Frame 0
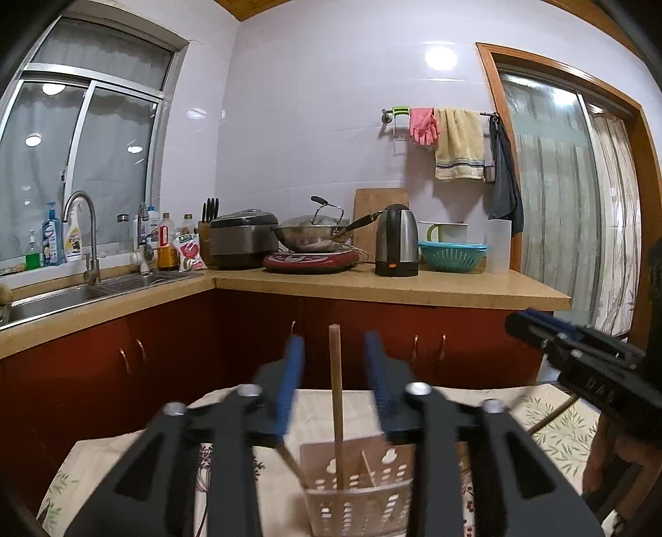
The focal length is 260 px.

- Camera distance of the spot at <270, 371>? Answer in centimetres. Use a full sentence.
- The distance from the camera to the spot at <270, 371> comes out to 9 cm.
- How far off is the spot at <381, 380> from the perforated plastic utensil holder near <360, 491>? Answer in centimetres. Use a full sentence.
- Taking depth into account, the perforated plastic utensil holder near <360, 491> and the spot at <381, 380> are 14 cm apart.
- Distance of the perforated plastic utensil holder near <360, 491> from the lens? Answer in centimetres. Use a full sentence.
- The perforated plastic utensil holder near <360, 491> lies at roughly 14 cm from the camera.
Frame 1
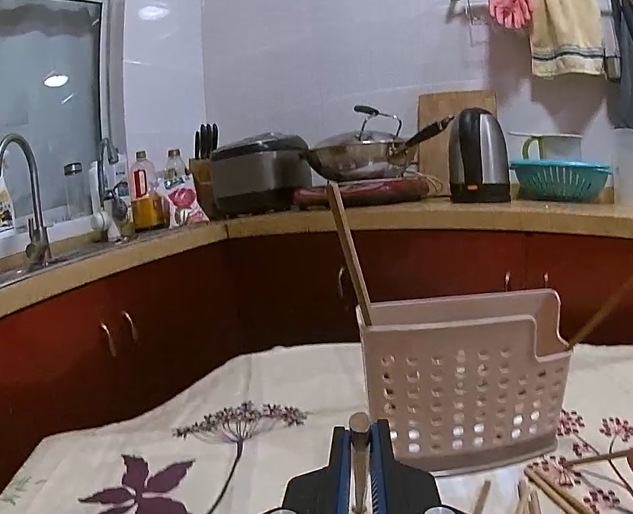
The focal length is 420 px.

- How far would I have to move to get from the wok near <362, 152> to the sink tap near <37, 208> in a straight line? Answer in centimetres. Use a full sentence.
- distance from the wok near <362, 152> to the sink tap near <37, 208> is roughly 92 cm
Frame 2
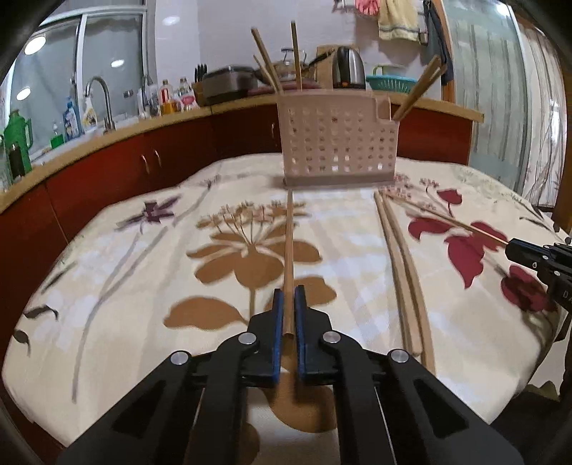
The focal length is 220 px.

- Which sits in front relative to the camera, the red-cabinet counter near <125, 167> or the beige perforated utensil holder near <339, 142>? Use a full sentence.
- Out of the red-cabinet counter near <125, 167> and the beige perforated utensil holder near <339, 142>, closest to the camera is the beige perforated utensil holder.
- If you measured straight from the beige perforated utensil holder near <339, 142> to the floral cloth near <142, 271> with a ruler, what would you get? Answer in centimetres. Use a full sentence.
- The beige perforated utensil holder near <339, 142> and the floral cloth near <142, 271> are 29 cm apart.
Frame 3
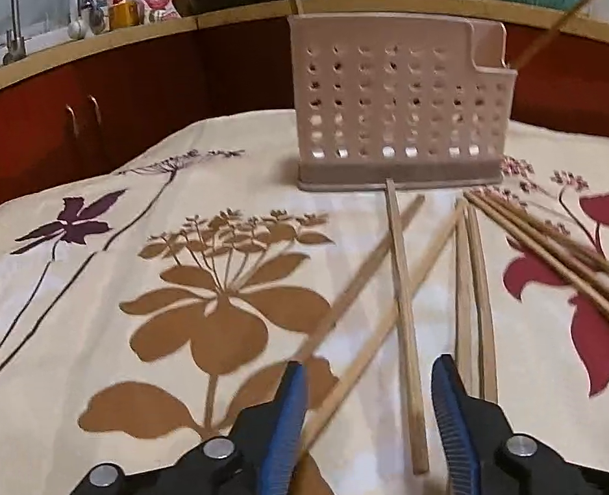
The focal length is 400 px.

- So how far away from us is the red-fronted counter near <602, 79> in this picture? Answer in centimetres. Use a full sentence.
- The camera is separated from the red-fronted counter near <602, 79> by 54 cm.
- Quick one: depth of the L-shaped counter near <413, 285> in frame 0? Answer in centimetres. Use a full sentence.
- The estimated depth of the L-shaped counter near <413, 285> in frame 0 from the camera is 67 cm.
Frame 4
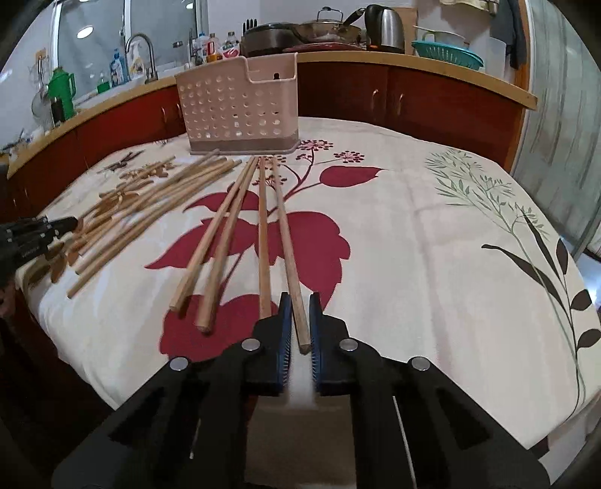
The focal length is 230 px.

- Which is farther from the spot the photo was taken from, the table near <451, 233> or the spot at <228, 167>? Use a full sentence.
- When the table near <451, 233> and the spot at <228, 167> are compared by camera distance, the farther is the spot at <228, 167>.
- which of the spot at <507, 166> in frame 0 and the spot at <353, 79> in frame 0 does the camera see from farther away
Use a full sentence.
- In terms of distance to the camera, between the spot at <507, 166> in frame 0 and the spot at <353, 79> in frame 0 the larger belongs to the spot at <353, 79> in frame 0.
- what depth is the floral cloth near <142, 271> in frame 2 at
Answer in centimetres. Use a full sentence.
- Seen from the camera, the floral cloth near <142, 271> in frame 2 lies at a depth of 19 cm.
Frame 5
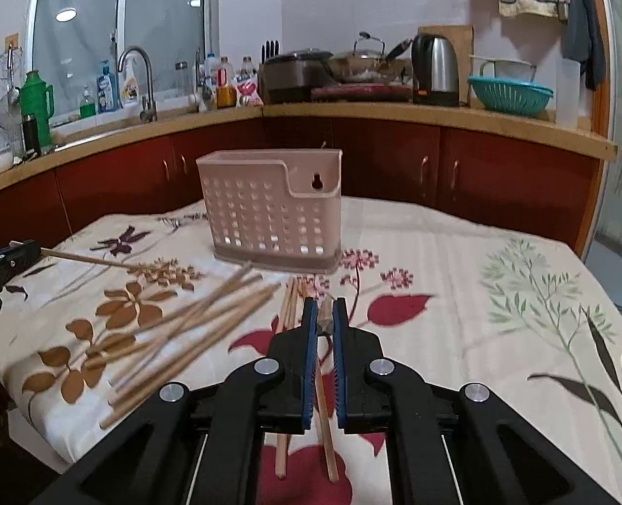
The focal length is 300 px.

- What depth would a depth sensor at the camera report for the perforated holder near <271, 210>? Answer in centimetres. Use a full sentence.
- In camera coordinates, the perforated holder near <271, 210> has a depth of 36 cm.
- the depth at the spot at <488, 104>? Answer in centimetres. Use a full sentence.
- Seen from the camera, the spot at <488, 104> lies at a depth of 76 cm.
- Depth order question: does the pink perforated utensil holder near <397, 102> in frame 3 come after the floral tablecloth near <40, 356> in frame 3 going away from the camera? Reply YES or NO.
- YES
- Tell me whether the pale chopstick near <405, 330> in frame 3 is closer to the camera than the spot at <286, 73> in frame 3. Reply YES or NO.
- YES
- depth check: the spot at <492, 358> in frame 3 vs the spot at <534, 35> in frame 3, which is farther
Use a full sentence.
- Of the spot at <492, 358> in frame 3 and the spot at <534, 35> in frame 3, the one with the larger depth is the spot at <534, 35> in frame 3.
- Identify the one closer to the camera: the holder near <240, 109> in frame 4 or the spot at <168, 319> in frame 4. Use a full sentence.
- Checking the holder near <240, 109> in frame 4 against the spot at <168, 319> in frame 4, the one with less depth is the spot at <168, 319> in frame 4.
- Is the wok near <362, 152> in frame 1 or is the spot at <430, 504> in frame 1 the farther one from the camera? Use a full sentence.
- Between the spot at <430, 504> in frame 1 and the wok near <362, 152> in frame 1, the one that lies farther from the camera is the wok near <362, 152> in frame 1.
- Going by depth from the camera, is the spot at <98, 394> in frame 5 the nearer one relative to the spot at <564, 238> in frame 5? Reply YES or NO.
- YES
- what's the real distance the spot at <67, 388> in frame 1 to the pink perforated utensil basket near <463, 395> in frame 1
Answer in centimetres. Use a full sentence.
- The distance from the spot at <67, 388> in frame 1 to the pink perforated utensil basket near <463, 395> in frame 1 is 69 cm.
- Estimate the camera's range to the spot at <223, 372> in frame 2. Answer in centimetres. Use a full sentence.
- Looking through the camera, the spot at <223, 372> in frame 2 is about 6 cm away.
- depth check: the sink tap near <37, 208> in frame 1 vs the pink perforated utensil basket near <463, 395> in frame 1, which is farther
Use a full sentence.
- Of the sink tap near <37, 208> in frame 1 and the pink perforated utensil basket near <463, 395> in frame 1, the one farther from the camera is the sink tap.
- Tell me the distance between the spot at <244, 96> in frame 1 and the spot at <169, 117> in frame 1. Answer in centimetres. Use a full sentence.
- The direct distance between the spot at <244, 96> in frame 1 and the spot at <169, 117> in frame 1 works out to 32 cm.
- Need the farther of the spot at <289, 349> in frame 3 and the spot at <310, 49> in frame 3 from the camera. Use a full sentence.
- Of the spot at <289, 349> in frame 3 and the spot at <310, 49> in frame 3, the more distant from the viewpoint is the spot at <310, 49> in frame 3.
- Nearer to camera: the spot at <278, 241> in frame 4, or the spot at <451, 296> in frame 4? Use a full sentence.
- Of the two, the spot at <278, 241> in frame 4 and the spot at <451, 296> in frame 4, the one nearest the camera is the spot at <451, 296> in frame 4.
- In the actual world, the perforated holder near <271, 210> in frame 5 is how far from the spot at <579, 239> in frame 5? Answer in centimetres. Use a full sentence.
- Going straight from the perforated holder near <271, 210> in frame 5 to the spot at <579, 239> in frame 5 covers 64 cm.
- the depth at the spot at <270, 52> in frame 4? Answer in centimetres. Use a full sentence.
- By my estimate, the spot at <270, 52> in frame 4 is 85 cm from the camera.
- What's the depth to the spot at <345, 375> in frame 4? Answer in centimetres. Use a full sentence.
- The estimated depth of the spot at <345, 375> in frame 4 from the camera is 7 cm.
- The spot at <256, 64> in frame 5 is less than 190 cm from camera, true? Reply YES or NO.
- YES
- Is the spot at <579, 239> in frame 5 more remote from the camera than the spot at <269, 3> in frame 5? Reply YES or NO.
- NO
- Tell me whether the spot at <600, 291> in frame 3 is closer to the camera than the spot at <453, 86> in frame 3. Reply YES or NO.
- YES
